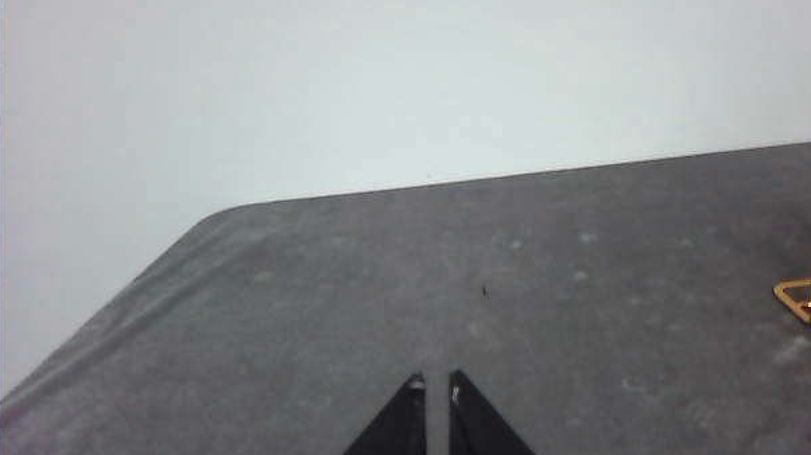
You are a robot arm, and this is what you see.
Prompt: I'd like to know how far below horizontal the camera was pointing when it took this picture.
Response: 22°

